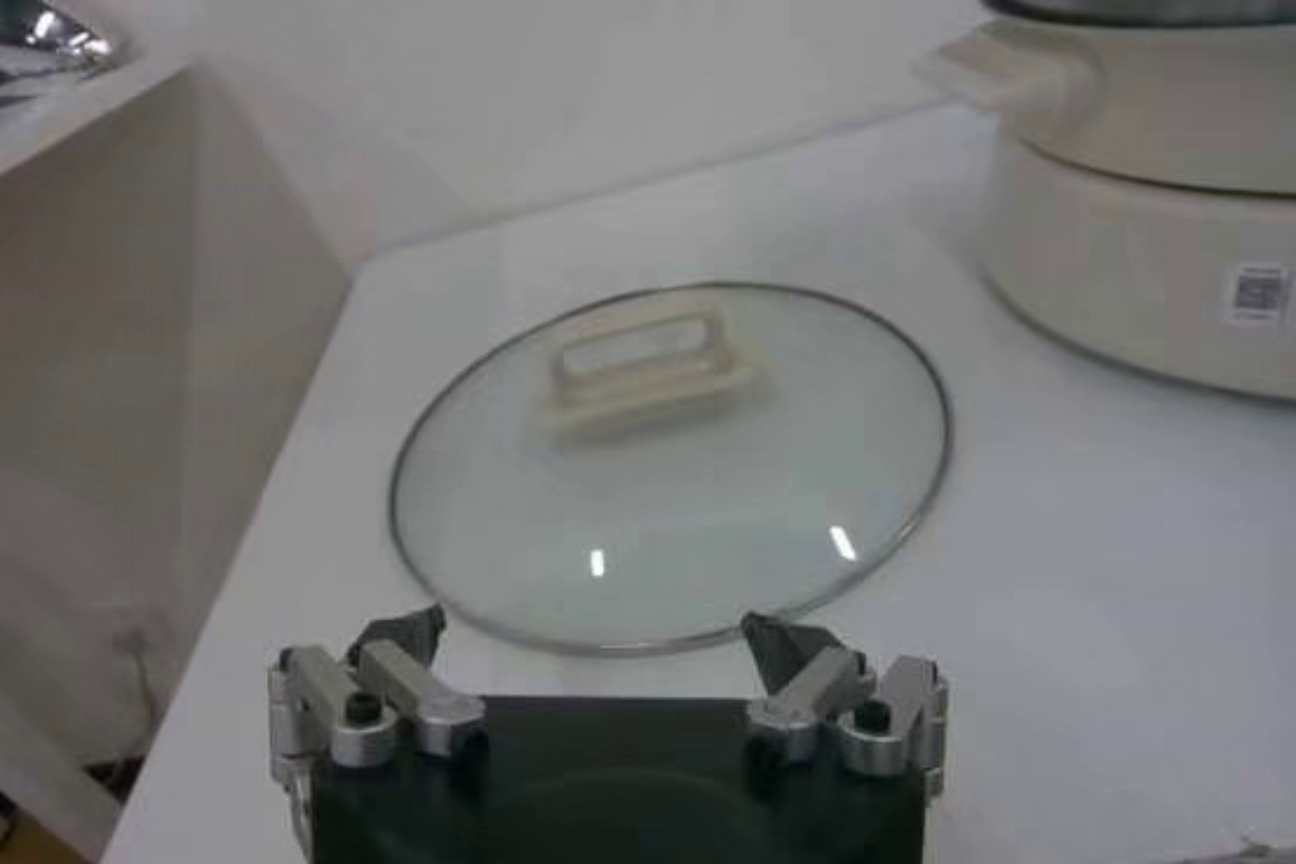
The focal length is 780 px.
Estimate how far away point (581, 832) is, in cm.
12.1
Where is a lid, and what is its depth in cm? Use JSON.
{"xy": [670, 466], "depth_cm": 37.3}
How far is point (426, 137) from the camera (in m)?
0.66
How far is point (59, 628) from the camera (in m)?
1.01
